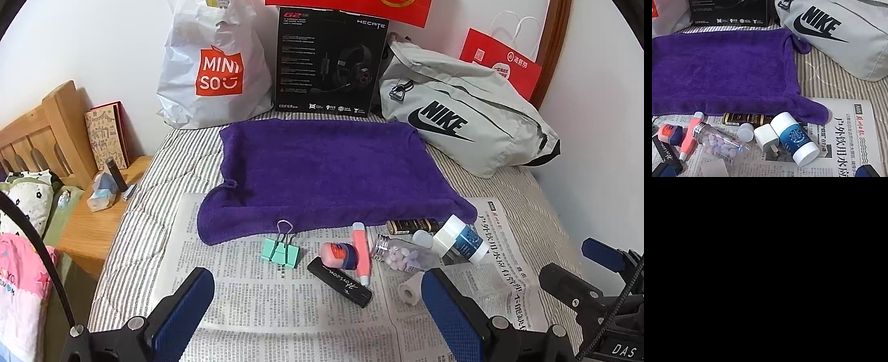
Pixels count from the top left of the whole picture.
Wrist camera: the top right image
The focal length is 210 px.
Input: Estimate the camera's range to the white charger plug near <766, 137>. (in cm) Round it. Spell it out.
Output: twenty-nine centimetres
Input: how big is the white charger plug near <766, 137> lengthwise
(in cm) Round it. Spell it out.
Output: five centimetres
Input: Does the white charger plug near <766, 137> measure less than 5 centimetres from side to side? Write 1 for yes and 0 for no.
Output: 1
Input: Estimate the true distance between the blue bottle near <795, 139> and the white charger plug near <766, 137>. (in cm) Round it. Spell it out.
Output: four centimetres
